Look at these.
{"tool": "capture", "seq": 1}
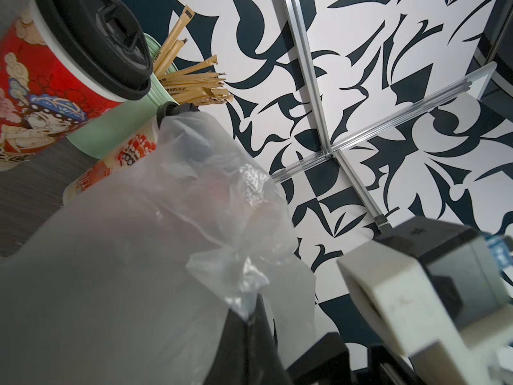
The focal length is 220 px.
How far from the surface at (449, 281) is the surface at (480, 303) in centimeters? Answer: 1.3 centimetres
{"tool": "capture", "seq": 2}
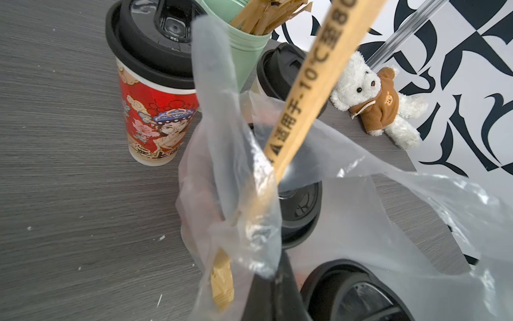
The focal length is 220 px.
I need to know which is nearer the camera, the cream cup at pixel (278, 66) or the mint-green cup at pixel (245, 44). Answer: the cream cup
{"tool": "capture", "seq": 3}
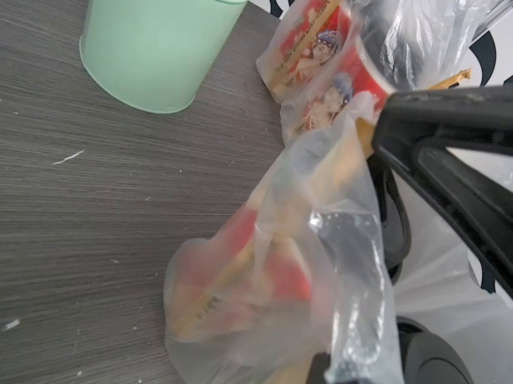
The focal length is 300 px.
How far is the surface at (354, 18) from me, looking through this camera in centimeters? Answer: 29.7 centimetres
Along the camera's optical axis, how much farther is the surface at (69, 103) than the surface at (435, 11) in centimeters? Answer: 5.0 centimetres
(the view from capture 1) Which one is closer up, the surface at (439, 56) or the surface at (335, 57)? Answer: the surface at (335, 57)
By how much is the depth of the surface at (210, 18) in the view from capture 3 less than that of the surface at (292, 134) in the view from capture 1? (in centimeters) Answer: 55.8 centimetres
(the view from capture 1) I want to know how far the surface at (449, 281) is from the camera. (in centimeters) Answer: 7.7 centimetres
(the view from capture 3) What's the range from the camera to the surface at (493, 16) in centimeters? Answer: 60.5 centimetres
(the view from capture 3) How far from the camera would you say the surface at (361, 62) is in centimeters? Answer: 29.4 centimetres
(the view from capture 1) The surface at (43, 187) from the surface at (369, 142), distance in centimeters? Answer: 96.0 centimetres
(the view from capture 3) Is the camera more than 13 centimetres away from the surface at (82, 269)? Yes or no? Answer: yes
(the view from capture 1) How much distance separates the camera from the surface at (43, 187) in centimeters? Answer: 22.7 centimetres
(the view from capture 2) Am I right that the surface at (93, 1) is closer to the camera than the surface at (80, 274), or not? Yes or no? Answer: no
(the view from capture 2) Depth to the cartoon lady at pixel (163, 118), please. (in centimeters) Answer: 19.9 centimetres
